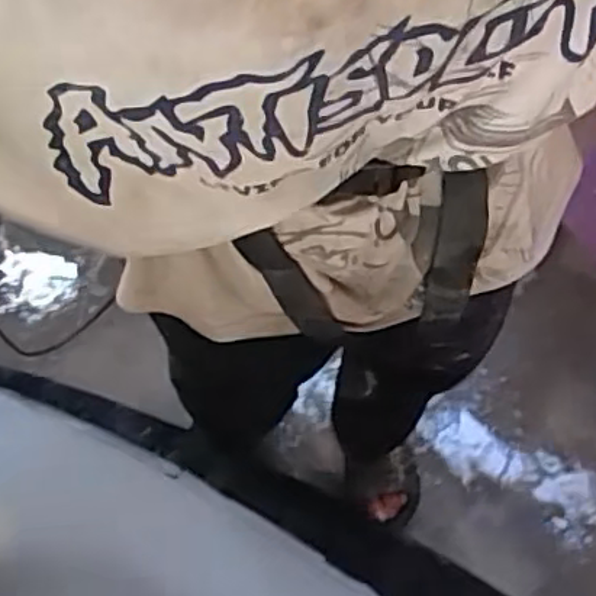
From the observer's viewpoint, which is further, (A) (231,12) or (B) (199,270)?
(B) (199,270)

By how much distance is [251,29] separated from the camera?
0.883 ft

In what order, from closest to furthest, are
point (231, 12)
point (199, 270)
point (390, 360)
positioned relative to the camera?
point (231, 12)
point (199, 270)
point (390, 360)

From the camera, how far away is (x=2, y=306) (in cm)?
164.4

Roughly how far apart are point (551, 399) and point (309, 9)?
4.358 ft

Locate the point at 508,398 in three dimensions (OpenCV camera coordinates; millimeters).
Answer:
(382, 178, 1494)

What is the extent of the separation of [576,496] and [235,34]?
1.33 metres

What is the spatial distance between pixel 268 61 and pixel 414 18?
56mm

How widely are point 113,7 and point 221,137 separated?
0.274ft

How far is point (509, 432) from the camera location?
1.47 meters

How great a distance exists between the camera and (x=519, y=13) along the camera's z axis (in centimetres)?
31.2

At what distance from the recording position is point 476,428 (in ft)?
4.85

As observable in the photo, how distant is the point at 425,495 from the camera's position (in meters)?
1.43

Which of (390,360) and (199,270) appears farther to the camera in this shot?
(390,360)

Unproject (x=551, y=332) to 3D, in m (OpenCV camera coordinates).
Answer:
(0.471, 0.061, 1.518)

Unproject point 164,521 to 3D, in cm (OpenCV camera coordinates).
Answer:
(-9.6, 16.1, 61.0)

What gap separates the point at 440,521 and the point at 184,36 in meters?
1.26

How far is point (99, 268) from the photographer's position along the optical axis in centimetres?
173.7

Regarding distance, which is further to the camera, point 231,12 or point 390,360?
point 390,360

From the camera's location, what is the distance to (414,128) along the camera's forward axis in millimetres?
409

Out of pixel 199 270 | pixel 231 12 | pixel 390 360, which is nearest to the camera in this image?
pixel 231 12

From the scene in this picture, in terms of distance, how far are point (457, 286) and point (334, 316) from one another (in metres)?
0.10

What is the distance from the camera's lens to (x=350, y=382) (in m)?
1.21
